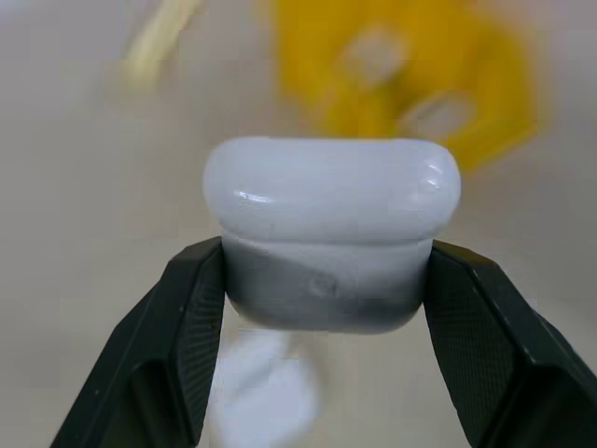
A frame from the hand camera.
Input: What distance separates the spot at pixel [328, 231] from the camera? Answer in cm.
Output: About 7.7 cm.
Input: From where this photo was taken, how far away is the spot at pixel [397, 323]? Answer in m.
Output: About 0.087 m.
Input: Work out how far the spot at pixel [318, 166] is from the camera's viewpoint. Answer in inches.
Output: About 3.1 in.
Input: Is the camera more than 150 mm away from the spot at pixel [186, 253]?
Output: No.
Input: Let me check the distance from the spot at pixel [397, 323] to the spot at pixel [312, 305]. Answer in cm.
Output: About 2.1 cm.
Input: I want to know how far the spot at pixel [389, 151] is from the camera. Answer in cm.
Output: About 8.1 cm.
